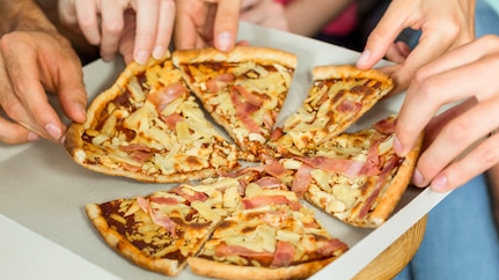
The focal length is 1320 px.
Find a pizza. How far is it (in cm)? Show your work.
Position in the image: (214, 178)
Edges: (75, 161), (416, 161)
Span in pixels = 416 - 75 = 341 px
Physical span: about 28.0 cm
Depth = focal length * physical span / span in pixels = 1320 * 28.0 / 341 = 108.4 cm
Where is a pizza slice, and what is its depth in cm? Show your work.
Position in the image: (151, 130)
Edges: (72, 125), (239, 150)
Span in pixels = sqrt((239 - 72)^2 + (150 - 125)^2) = 169 px
Physical span: about 14.5 cm
Depth = focal length * physical span / span in pixels = 1320 * 14.5 / 169 = 113.3 cm
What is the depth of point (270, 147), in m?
1.124
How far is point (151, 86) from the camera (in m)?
1.177
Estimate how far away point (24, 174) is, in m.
1.059
